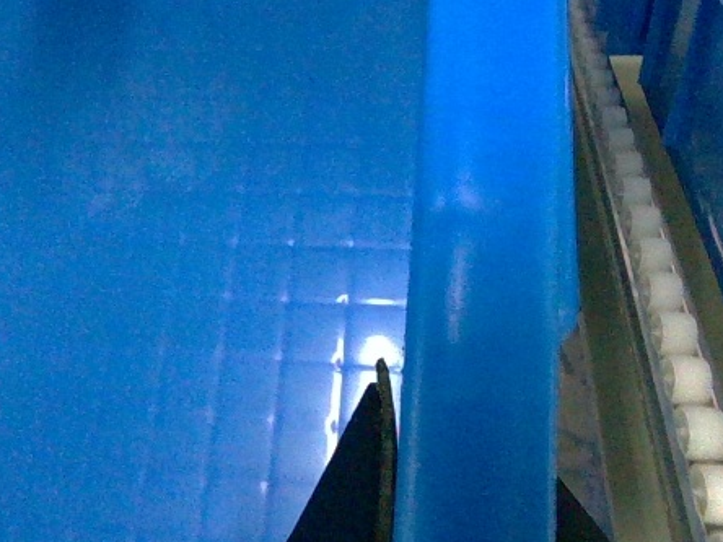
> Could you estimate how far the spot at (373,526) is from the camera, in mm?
Around 72 mm.
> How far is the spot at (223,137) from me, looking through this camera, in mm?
Around 263 mm.
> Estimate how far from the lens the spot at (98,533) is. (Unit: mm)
Around 217 mm.
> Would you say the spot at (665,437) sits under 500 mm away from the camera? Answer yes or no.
Yes.
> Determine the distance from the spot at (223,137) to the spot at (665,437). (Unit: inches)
Around 11.6 in.
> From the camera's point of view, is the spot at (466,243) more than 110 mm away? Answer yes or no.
No.
